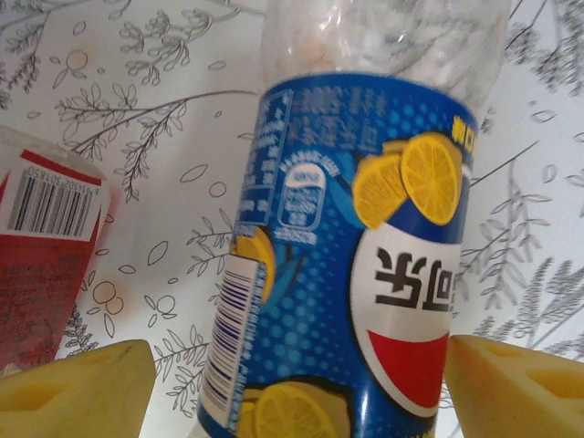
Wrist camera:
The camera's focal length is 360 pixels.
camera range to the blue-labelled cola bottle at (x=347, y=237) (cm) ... 7
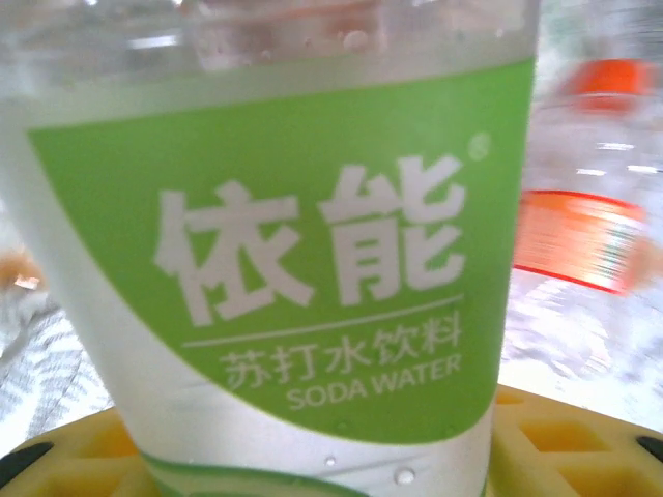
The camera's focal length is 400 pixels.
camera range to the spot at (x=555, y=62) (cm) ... 22
